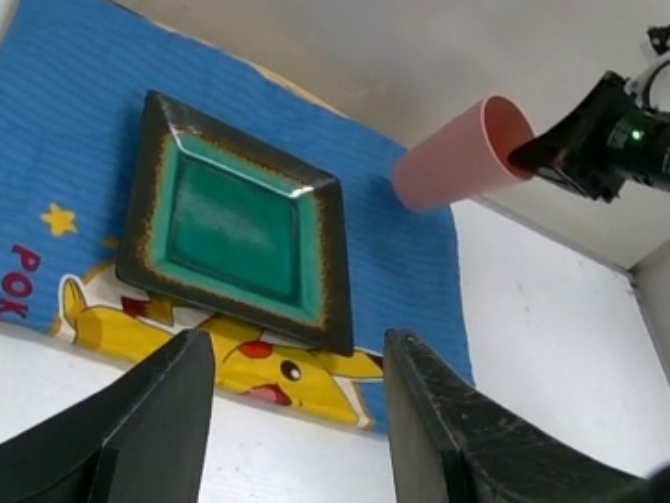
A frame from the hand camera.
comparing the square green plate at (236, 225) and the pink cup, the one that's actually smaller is the pink cup.
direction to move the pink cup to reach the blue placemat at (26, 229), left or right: left
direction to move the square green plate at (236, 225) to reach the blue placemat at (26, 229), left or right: left
